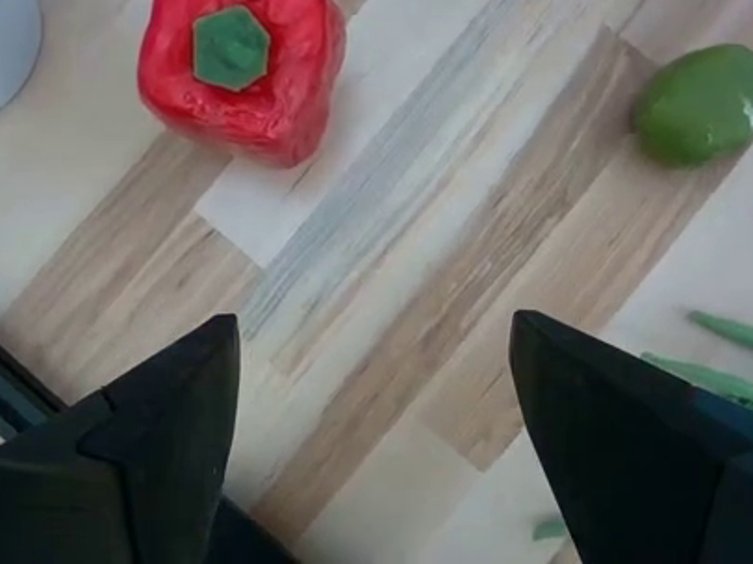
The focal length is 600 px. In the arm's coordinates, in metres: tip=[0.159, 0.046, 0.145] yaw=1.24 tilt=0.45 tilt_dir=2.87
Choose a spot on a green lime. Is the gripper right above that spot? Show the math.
Green lime: at (711, 101)
Spot straight below the gripper: (353, 315)
Offset right in the image ≈ 0.136 m
Offset up in the image ≈ 0.083 m
Image right, in the arm's axes = (cos(yaw), sin(yaw)) = (cos(1.24), sin(1.24)) = (0.325, 0.946)
Image up, in the arm's axes = (-sin(yaw), cos(yaw)) = (-0.946, 0.325)
Move = offset right × image right + offset up × image up = 0.136 × (0.325, 0.946) + 0.083 × (-0.946, 0.325) = (-0.034, 0.156) m
Target = tip + move = (0.159, 0.046) + (-0.034, 0.156) = (0.125, 0.202) m
Distance to move = √((-0.034)² + 0.156²) = 0.160 m
Lined up (within 0.02 m)? 0.160 ≥ 0.02, so no
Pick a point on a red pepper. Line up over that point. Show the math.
Red pepper: at (245, 38)
Spot straight below the gripper: (353, 315)
Offset right in the image ≈ -0.036 m
Offset up in the image ≈ 0.093 m
Image right, in the arm's axes = (cos(yaw), sin(yaw)) = (cos(1.24), sin(1.24)) = (0.325, 0.946)
Image up, in the arm's axes = (-sin(yaw), cos(yaw)) = (-0.946, 0.325)
Move = offset right × image right + offset up × image up = -0.036 × (0.325, 0.946) + 0.093 × (-0.946, 0.325) = (-0.100, -0.004) m
Target = tip + move = (0.159, 0.046) + (-0.100, -0.004) = (0.059, 0.042) m
Distance to move = √((-0.100)² + (-0.004)²) = 0.100 m
Lined up already (within 0.02 m)? 0.100 ≥ 0.02, so no
